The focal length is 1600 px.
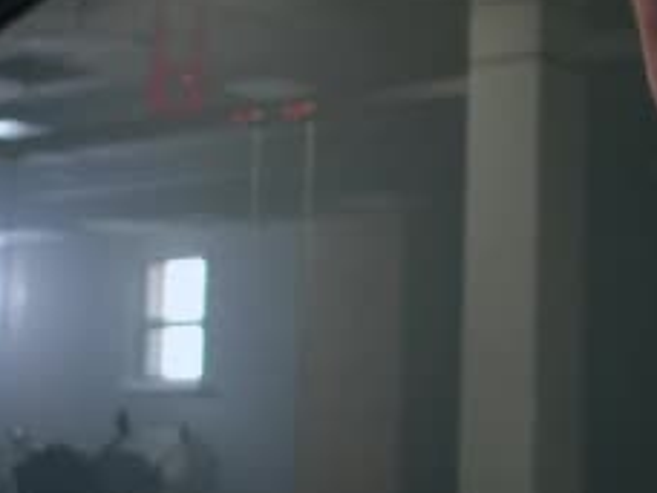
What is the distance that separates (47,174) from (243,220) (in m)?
1.93

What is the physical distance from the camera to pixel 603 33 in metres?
9.46

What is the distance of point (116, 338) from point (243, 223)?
201 centimetres

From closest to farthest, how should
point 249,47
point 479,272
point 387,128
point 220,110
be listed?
point 479,272
point 220,110
point 249,47
point 387,128

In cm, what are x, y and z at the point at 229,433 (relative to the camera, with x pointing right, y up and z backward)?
(-83, -158, -1370)

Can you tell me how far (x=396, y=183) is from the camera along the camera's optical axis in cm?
1276

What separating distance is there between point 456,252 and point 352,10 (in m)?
3.77

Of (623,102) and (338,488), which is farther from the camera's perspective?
(338,488)

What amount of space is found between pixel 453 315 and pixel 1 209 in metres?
4.62

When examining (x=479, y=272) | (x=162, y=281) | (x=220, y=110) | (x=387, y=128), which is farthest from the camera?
(x=162, y=281)

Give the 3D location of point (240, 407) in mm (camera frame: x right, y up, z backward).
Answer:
(-726, -1354, -13628)

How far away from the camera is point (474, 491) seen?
6.26 m

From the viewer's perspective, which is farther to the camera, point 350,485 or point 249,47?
point 350,485

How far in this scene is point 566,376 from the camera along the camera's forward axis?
20.7ft

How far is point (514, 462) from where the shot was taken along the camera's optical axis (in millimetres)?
6145

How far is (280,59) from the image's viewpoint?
1057 centimetres

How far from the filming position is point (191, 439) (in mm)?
13197

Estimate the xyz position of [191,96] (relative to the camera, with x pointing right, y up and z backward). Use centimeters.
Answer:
(-75, 84, -903)

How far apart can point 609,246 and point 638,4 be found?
11.5 m

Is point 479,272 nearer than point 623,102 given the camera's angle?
Yes

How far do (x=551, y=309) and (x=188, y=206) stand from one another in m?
8.48

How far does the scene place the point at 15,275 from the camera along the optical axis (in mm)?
16206

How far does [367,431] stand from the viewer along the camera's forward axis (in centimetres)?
1293
